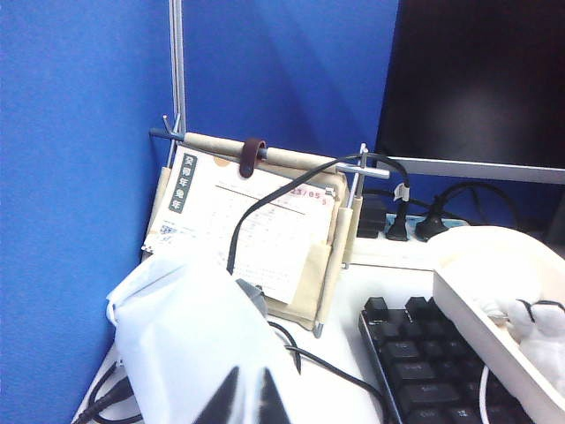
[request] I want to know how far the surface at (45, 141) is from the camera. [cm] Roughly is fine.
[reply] 23 cm
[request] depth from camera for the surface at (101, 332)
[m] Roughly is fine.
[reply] 0.32 m
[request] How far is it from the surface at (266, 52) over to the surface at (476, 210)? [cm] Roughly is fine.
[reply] 37 cm
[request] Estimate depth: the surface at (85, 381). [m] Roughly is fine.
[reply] 0.29 m
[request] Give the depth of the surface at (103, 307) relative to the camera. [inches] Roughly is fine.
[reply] 13 in
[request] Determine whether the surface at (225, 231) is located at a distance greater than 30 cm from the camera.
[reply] yes
